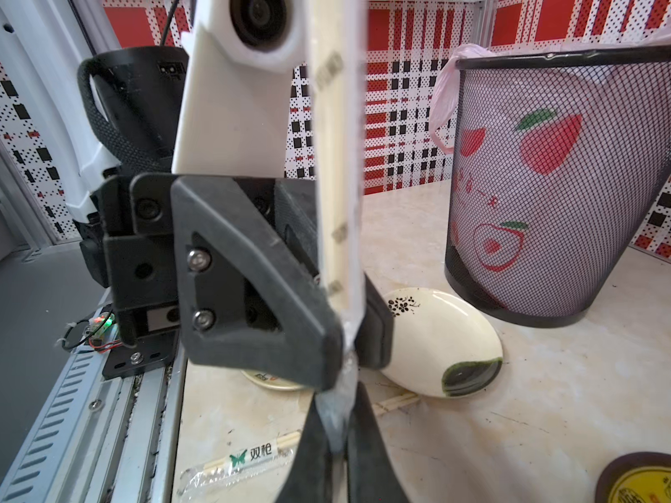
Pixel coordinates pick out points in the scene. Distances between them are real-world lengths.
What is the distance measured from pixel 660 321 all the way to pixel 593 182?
9.44 inches

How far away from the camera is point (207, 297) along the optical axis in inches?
3.76

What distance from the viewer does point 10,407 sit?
29.1 cm

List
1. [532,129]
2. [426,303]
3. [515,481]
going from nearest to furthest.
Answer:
[515,481] < [532,129] < [426,303]

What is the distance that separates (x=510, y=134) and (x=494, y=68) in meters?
0.058

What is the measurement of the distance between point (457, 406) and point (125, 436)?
1.048 feet

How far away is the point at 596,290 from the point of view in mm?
347

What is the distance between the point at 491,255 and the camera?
1.114 feet

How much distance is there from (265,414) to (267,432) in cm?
1.8

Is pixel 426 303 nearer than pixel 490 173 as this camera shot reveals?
No

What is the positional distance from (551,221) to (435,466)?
0.244 metres

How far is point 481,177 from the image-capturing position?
312 millimetres

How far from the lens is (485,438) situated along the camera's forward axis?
250mm

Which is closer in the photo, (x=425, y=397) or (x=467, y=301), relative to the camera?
(x=425, y=397)

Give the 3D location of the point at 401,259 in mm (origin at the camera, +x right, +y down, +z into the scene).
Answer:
(115, 12, 492)

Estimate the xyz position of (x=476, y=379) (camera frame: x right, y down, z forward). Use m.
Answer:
(0.141, 0.120, 0.283)

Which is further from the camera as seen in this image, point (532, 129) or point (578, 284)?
point (578, 284)

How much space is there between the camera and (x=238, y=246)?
79mm

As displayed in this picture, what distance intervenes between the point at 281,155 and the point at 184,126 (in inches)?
1.66

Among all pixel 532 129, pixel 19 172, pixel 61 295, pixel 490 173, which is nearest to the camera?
pixel 532 129

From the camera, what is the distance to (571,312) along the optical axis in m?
0.346

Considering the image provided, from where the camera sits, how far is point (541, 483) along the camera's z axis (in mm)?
222

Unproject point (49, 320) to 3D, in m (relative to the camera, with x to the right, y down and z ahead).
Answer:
(-0.397, 0.089, 0.393)
